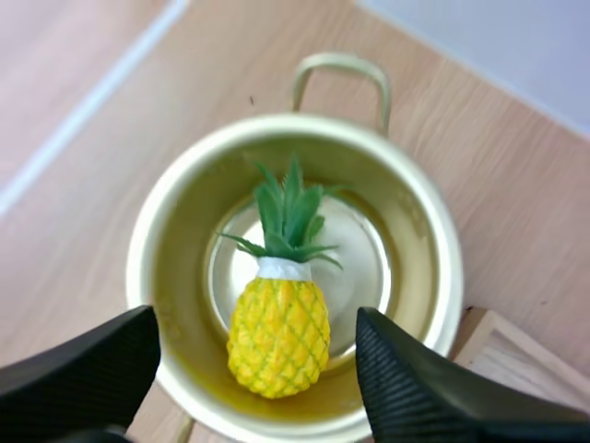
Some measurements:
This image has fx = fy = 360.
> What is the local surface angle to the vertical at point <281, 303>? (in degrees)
80
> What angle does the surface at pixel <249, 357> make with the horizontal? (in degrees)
18
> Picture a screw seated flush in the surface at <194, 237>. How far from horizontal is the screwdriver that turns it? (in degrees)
10
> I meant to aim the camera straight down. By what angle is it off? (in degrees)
13
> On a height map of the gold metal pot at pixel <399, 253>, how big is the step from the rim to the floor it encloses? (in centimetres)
7.0
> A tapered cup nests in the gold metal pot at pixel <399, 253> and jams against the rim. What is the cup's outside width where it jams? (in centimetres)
14.7
